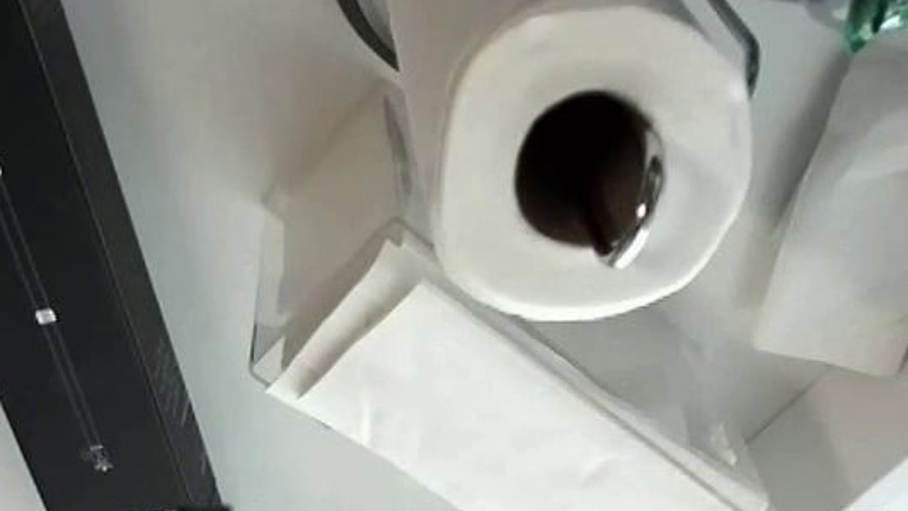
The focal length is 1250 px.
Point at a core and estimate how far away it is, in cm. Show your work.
Location: (574, 169)
Endpoints: (555, 242), (626, 100)
Span in the image = sqrt((626 - 555)**2 + (242 - 100)**2) = 159 px
Real span ~ 4.2 cm
Depth = focal length * real span / span in the image = 1250 * 4.2 / 159 = 33.0 cm
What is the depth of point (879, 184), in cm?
64.1
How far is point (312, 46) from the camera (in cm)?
64.4
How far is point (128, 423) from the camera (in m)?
0.701
